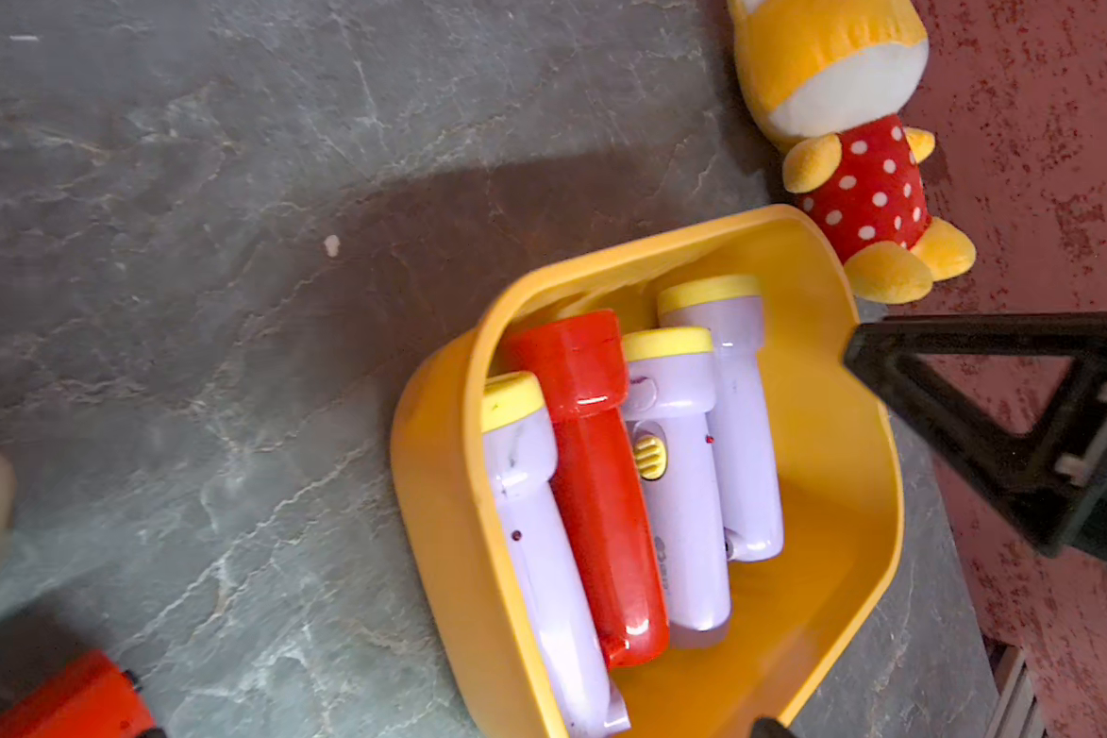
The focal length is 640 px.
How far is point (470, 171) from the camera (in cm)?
26.2
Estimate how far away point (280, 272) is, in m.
0.21
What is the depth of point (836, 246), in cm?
37.5
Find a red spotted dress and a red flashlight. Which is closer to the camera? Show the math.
Red spotted dress: at (865, 205), depth ≈ 36.7 cm
Red flashlight: at (570, 350), depth ≈ 22.3 cm
Depths: 22.3 < 36.7
Closer: red flashlight
